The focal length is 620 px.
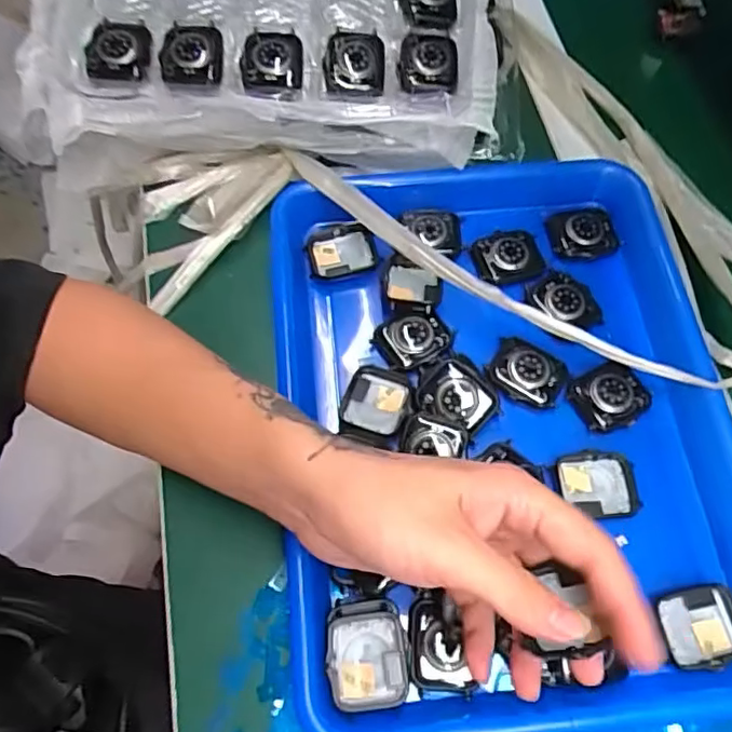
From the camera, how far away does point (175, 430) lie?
1.018 feet

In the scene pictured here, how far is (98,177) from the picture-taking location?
43.2cm

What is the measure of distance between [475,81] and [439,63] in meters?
0.026

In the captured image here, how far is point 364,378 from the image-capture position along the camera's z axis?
14.87 inches

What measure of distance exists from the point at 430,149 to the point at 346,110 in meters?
0.060

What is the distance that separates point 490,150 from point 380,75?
0.087 metres

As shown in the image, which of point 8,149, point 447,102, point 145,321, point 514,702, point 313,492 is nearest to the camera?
point 313,492

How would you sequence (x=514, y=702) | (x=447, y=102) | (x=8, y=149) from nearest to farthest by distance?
(x=514, y=702), (x=447, y=102), (x=8, y=149)

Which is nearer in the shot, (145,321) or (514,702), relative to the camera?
(514,702)

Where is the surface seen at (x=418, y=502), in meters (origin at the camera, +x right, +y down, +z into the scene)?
(0.020, 0.053, 0.241)

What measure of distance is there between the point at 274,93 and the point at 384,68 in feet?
0.245

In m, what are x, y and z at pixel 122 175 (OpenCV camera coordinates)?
(-0.171, -0.134, 0.440)

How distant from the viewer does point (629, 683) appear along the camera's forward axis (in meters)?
0.304

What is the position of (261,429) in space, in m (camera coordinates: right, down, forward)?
(-0.046, 0.028, 0.277)

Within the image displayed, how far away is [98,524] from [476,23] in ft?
2.633

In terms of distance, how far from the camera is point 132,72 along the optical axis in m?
0.402

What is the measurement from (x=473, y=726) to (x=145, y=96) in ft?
1.321

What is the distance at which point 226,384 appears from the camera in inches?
11.59

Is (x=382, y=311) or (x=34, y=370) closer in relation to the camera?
(x=34, y=370)

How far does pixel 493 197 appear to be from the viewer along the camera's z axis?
1.412 ft

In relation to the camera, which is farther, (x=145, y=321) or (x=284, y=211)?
(x=284, y=211)

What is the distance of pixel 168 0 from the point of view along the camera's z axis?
1.402 ft

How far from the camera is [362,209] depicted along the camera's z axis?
1.314ft
